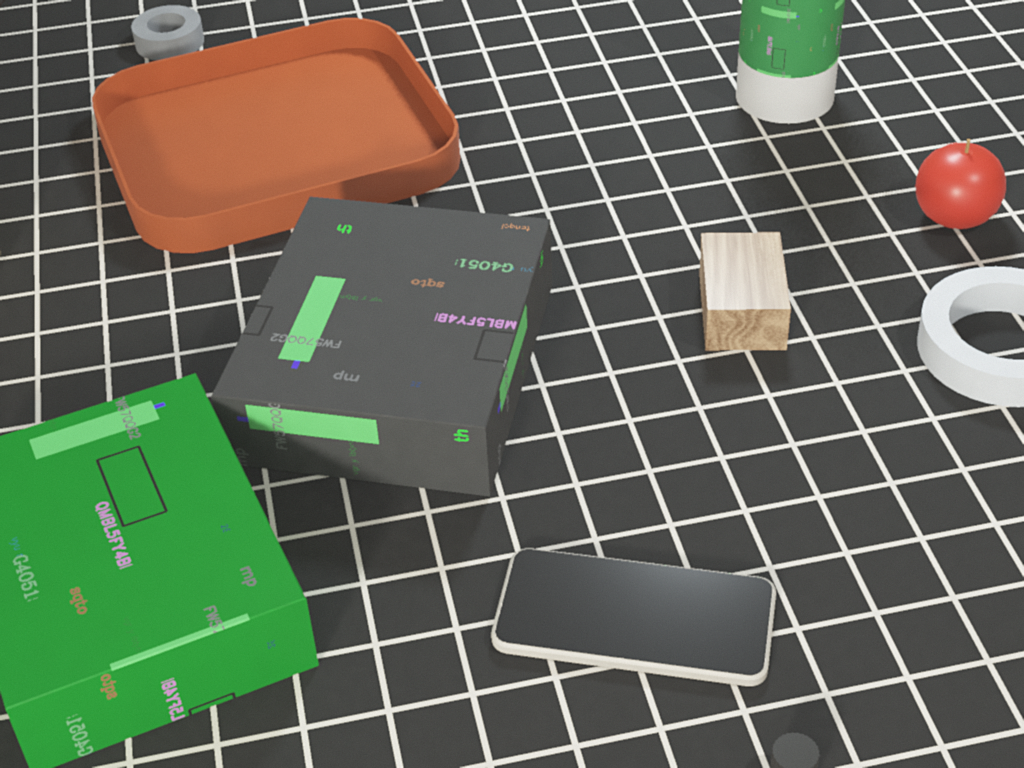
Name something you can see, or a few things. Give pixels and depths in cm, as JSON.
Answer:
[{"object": "phone", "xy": [636, 616], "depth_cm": 90.5}]

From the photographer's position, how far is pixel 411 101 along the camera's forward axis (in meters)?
1.302

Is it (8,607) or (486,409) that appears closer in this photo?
(8,607)

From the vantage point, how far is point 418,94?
1309mm

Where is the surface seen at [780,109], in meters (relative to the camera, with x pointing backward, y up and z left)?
(-1.258, 0.209, -0.204)

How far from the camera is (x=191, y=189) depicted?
122.5 centimetres

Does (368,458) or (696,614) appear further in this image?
(368,458)

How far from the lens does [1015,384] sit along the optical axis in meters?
1.015

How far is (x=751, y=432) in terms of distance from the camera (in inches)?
40.12

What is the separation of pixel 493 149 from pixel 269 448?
36.1 cm

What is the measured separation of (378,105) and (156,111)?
0.176 meters

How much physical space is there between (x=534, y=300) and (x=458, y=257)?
2.22 inches

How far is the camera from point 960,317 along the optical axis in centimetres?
109.0

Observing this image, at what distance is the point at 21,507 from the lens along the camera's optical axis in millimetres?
915

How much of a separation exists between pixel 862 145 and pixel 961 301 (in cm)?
20.6

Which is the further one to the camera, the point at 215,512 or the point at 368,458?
the point at 368,458

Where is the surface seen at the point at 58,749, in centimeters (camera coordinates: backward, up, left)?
(-84.9, -18.8, 23.3)

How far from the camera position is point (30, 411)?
3.471ft
